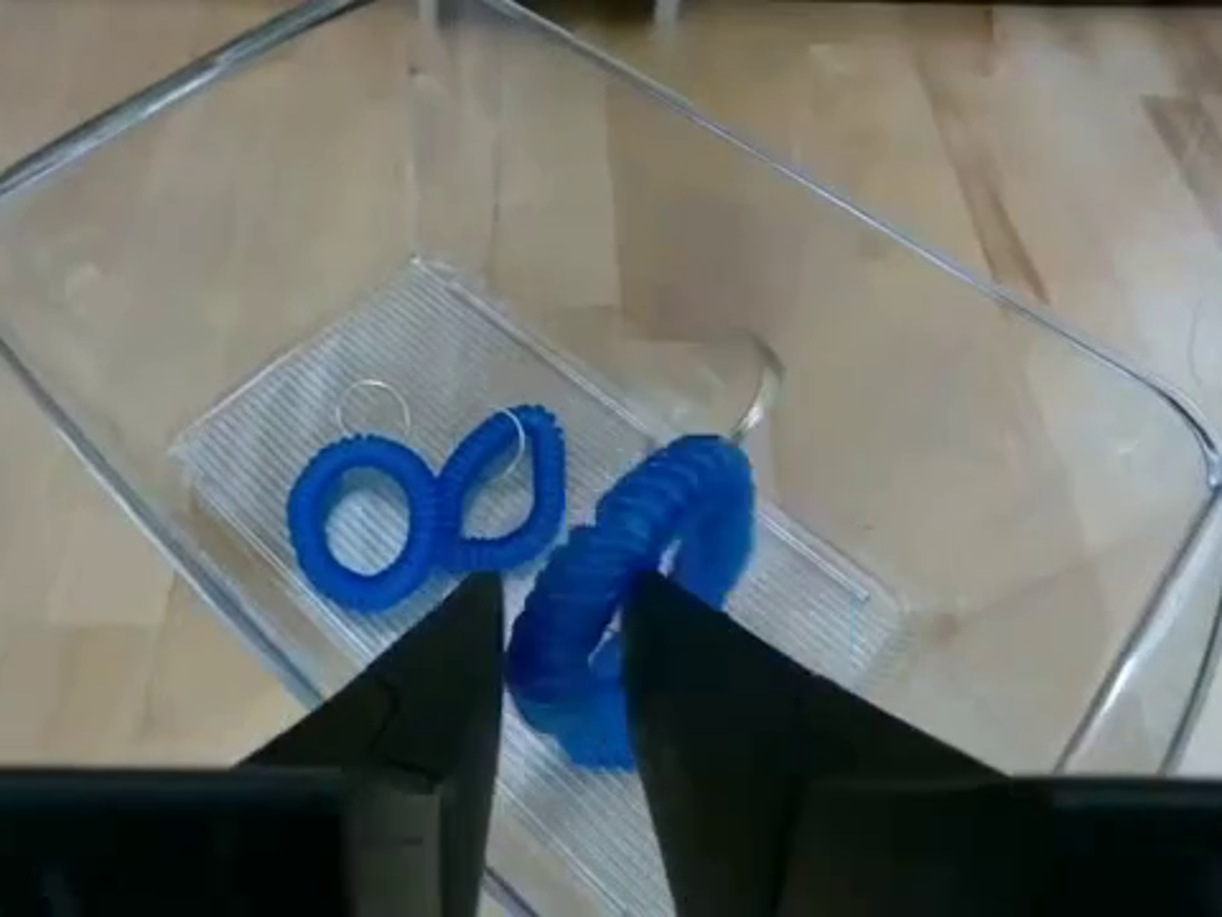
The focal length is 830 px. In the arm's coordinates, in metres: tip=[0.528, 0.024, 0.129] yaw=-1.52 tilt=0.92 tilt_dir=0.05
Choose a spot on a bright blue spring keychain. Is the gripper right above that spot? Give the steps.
Bright blue spring keychain: pixel (571, 607)
Spot straight below the gripper: (567, 611)
Error right in the picture ~ 0.000 m
Error up in the picture ~ 0.000 m
Picture right, in the arm's axes = (cos(yaw), sin(yaw)) = (cos(-1.52), sin(-1.52)) = (0.051, -0.999)
Picture up, in the arm's axes = (-sin(yaw), cos(yaw)) = (0.999, 0.051)
Move = error right * picture right + error up * picture up = 0.000 * (0.051, -0.999) + 0.000 * (0.999, 0.051) = (0.000, 0.000) m
Target = tip + move = (0.528, 0.024) + (0.000, 0.000) = (0.528, 0.024) m
Length of the move = sqrt(0.000**2 + 0.000**2) = 0.000 m
Lined up (within 0.02 m)? 0.000 < 0.02, so yes
